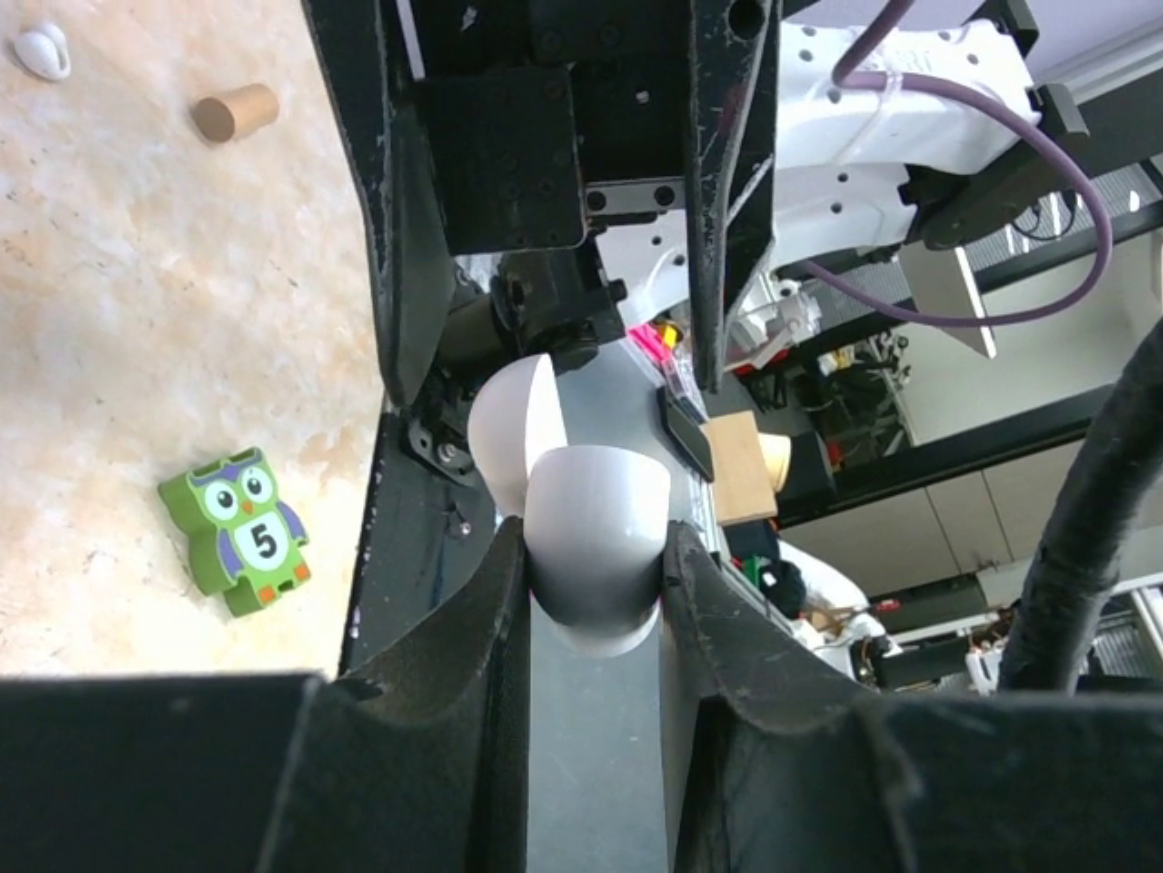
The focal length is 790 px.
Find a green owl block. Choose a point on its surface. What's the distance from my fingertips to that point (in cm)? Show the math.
Where the fingertips would meet: at (601, 539), depth ≈ 14.9 cm
Green owl block: at (244, 528), depth ≈ 35.9 cm
Forward = object depth - fingertip depth = 35.9 - 14.9 = 21.0 cm
Right of the fingertips ≈ -16.4 cm
Down from the fingertips ≈ 2.3 cm
Total distance = sqrt(forward^2 + right^2 + down^2) = sqrt(21.0^2 + (-16.4)^2 + 2.3^2) = 26.7 cm
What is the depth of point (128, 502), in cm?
33.2
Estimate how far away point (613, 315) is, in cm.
50.2
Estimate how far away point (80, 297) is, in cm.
34.2
